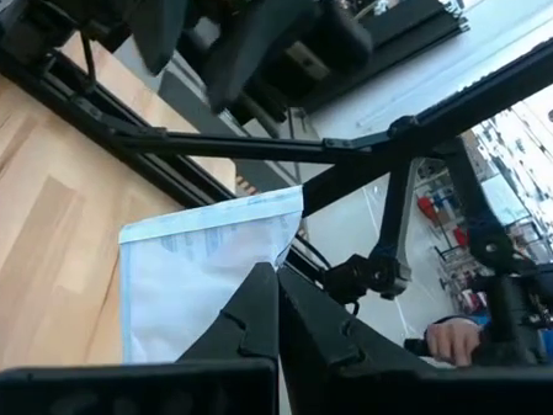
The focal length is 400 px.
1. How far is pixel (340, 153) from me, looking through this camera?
~489 millimeters
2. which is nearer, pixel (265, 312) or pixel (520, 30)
pixel (265, 312)
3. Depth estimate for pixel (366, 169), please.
~516 millimeters
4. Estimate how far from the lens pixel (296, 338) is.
~81 millimeters
